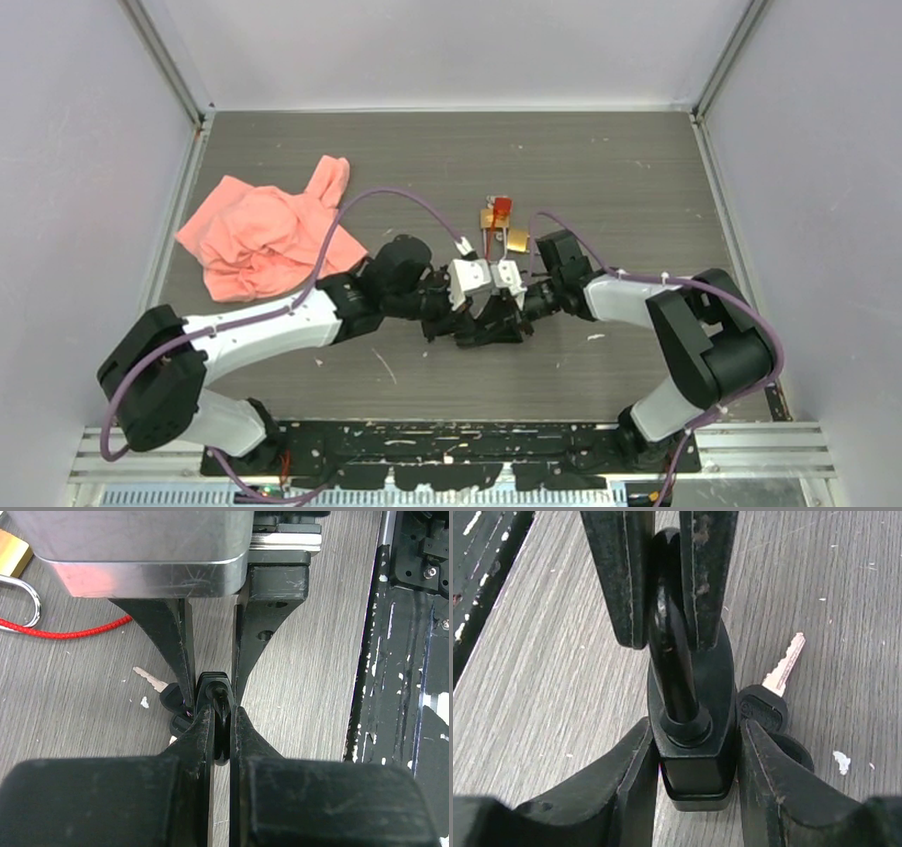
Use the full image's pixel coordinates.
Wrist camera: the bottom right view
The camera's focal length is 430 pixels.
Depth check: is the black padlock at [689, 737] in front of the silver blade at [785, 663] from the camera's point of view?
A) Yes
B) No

A) Yes

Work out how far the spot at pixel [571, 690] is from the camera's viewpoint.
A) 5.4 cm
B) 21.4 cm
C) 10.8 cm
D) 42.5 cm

B) 21.4 cm

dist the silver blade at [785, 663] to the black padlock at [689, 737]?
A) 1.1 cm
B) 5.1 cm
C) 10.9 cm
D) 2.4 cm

C) 10.9 cm

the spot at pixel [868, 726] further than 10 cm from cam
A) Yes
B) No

A) Yes

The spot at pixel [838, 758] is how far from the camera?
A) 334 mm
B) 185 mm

B) 185 mm

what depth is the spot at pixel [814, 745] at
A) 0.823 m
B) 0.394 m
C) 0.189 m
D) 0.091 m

C) 0.189 m

